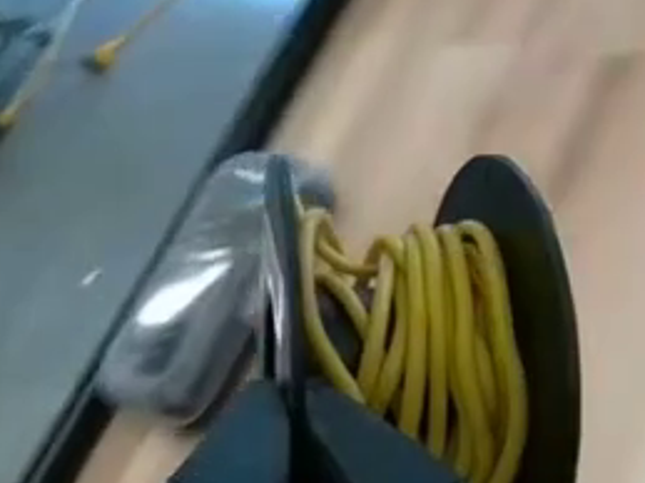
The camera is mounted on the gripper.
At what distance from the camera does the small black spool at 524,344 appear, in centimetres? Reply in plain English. The camera is separated from the small black spool at 524,344 by 12.6 centimetres.
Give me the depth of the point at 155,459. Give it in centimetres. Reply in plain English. Measured from the camera, the point at 155,459 is 41.2 centimetres away.
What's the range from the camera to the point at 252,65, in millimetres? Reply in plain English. From the lens, the point at 252,65 is about 2361 millimetres away.
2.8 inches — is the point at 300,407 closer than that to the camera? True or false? False
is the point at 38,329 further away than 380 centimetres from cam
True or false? False
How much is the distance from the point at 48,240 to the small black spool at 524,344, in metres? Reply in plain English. The real-world distance between the point at 48,240 and the small black spool at 524,344 is approximately 2.397 metres.
